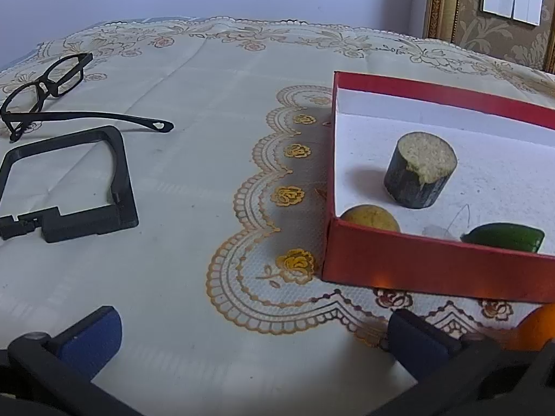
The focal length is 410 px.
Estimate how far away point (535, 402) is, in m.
0.057
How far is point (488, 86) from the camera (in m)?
0.406
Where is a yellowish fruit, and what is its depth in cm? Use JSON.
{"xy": [370, 217], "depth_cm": 16.6}
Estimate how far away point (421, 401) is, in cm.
6.6
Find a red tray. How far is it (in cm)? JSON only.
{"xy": [484, 271], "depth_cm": 15.0}
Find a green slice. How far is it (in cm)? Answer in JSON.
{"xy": [505, 239], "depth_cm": 15.8}
